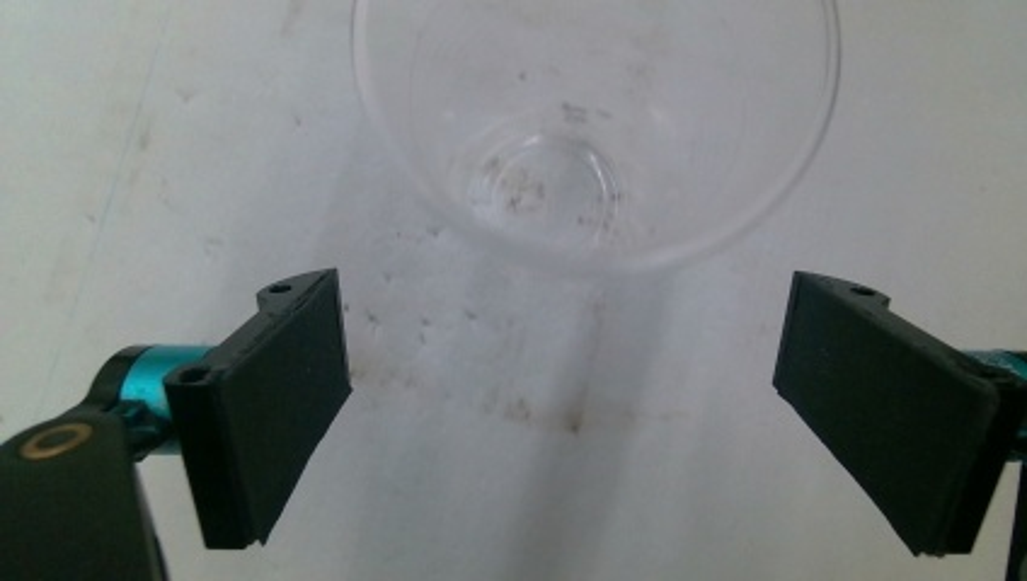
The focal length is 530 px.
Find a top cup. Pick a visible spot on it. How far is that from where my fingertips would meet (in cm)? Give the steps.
Where the fingertips would meet: pixel (558, 325), depth ≈ 11.4 cm
Top cup: pixel (604, 127), depth ≈ 17.1 cm
Ahead = object depth - fingertip depth = 17.1 - 11.4 = 5.7 cm
Right of the fingertips ≈ 2.0 cm
Down from the fingertips ≈ -6.1 cm
Straight-line distance = √(ahead² + right² + down²) = √(5.7² + 2.0² + (-6.1)²) = 8.6 cm
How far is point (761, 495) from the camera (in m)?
0.160
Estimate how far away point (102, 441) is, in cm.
6.1
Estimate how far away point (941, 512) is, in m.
0.067
